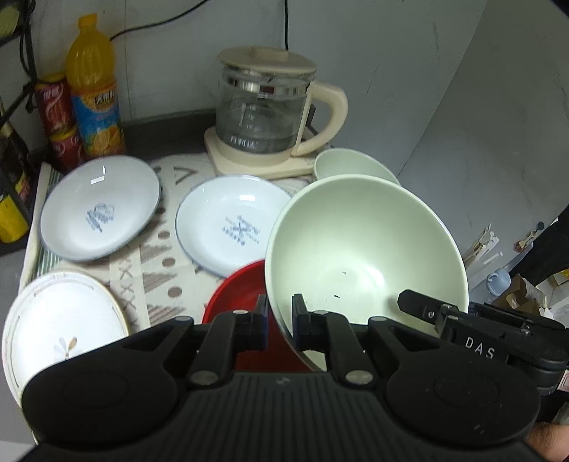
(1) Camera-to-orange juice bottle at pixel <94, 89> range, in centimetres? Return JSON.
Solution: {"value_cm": 26.8}
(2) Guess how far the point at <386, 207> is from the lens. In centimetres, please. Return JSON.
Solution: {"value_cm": 20.3}
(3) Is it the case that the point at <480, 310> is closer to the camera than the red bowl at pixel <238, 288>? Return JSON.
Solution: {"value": true}
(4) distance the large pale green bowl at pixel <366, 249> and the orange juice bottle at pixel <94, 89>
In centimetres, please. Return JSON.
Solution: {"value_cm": 42.0}
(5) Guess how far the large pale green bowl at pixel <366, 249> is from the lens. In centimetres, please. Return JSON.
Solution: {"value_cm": 22.1}
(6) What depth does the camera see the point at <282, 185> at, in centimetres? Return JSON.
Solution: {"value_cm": 44.5}
